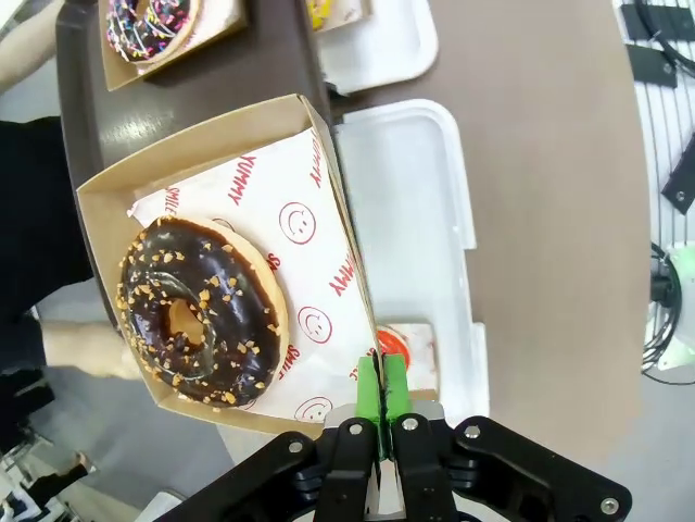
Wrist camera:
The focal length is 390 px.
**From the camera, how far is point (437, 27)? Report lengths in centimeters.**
39.6 centimeters

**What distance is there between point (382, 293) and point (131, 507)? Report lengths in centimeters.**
389.1 centimeters

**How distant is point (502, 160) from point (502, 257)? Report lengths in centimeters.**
11.9 centimeters

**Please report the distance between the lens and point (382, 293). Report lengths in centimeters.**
51.0 centimeters

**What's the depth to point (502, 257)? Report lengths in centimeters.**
46.3 centimeters

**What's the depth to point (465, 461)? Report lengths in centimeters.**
9.4 centimeters

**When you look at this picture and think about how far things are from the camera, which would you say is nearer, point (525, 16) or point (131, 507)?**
point (525, 16)

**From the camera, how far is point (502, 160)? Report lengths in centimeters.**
42.7 centimeters

